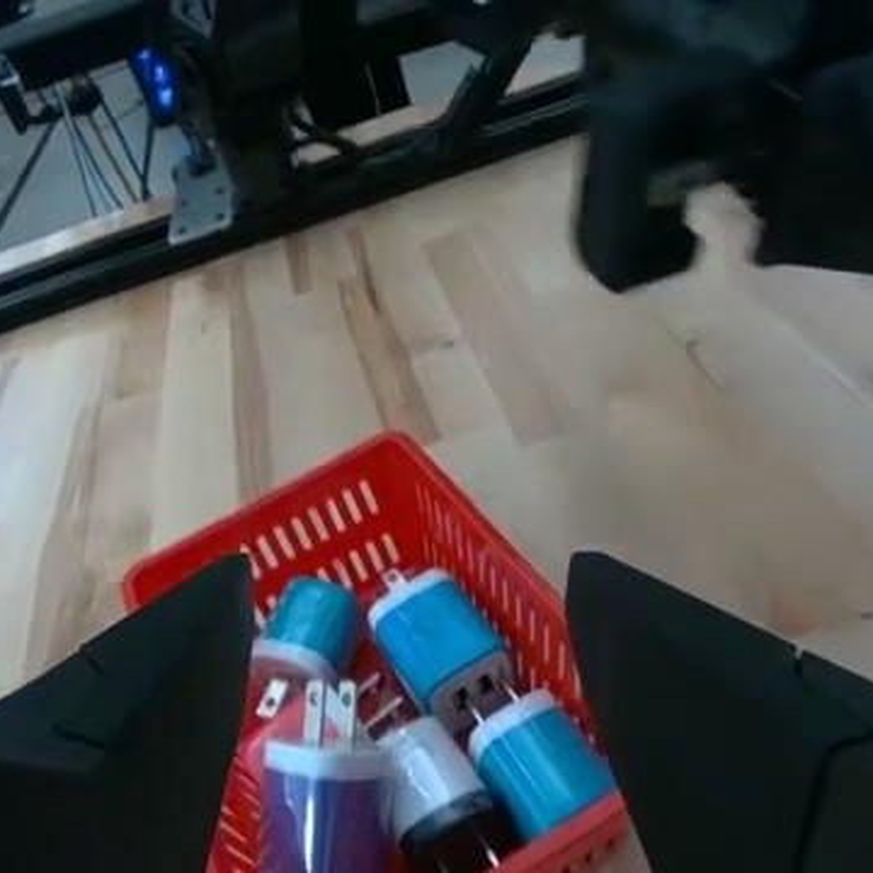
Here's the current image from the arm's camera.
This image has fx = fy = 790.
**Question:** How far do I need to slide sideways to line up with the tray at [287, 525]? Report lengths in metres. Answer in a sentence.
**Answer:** It's 0.031 meters to the left.

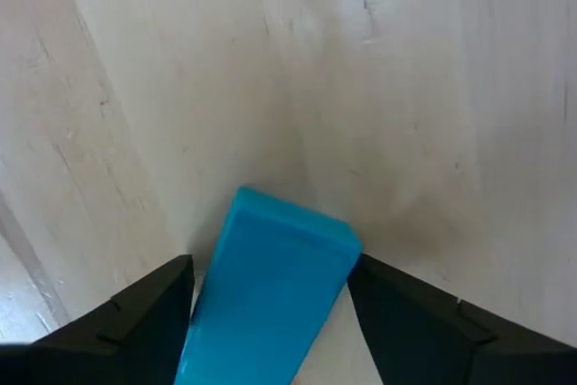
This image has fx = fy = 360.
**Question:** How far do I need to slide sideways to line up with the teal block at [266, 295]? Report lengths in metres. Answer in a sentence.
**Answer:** It's 0.004 meters to the left.

